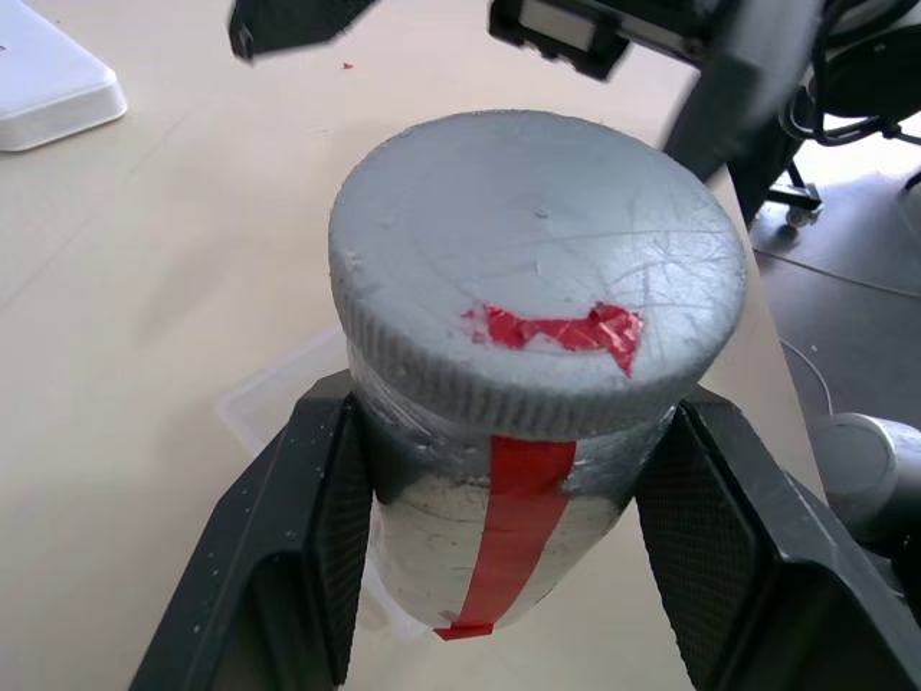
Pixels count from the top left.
### Ignore everything else; how wide is the grey lid at pixel column 533, row 215? In centimeters, please. Round it.
approx. 5 centimetres

